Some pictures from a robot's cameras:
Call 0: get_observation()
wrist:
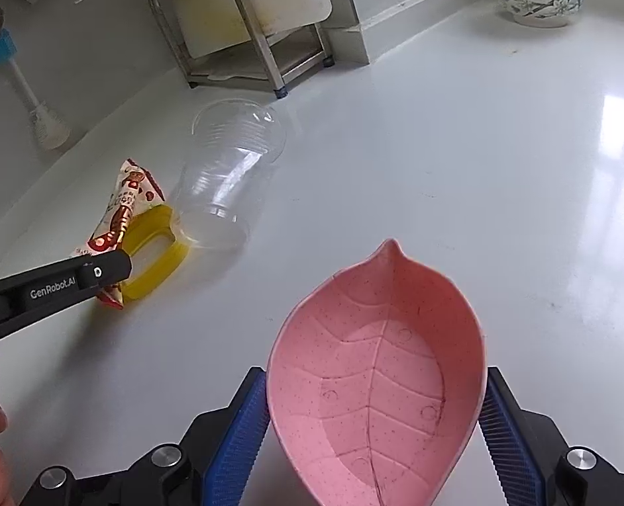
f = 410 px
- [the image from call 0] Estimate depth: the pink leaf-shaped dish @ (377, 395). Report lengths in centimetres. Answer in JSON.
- {"estimate_cm": 11.9}
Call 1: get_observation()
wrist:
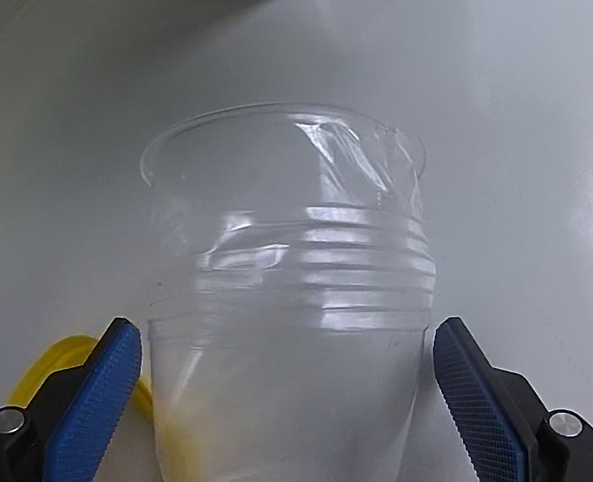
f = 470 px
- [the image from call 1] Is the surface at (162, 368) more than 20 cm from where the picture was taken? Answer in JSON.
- {"estimate": false}
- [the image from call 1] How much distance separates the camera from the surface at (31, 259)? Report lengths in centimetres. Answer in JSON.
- {"estimate_cm": 18.1}
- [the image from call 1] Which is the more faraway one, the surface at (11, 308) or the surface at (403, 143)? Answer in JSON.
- {"estimate": "surface at (11, 308)"}
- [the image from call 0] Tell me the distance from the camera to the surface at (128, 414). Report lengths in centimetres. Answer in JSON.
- {"estimate_cm": 20.4}
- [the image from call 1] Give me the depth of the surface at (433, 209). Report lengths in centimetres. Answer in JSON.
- {"estimate_cm": 13.9}
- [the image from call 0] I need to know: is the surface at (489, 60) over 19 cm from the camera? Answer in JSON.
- {"estimate": true}
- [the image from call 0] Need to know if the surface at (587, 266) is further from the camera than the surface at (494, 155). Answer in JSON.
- {"estimate": false}
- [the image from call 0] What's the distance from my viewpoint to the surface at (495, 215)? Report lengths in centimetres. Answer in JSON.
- {"estimate_cm": 20.8}
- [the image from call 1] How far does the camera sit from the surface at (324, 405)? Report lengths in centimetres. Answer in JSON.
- {"estimate_cm": 9.3}
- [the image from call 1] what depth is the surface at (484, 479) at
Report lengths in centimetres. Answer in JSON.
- {"estimate_cm": 8.1}
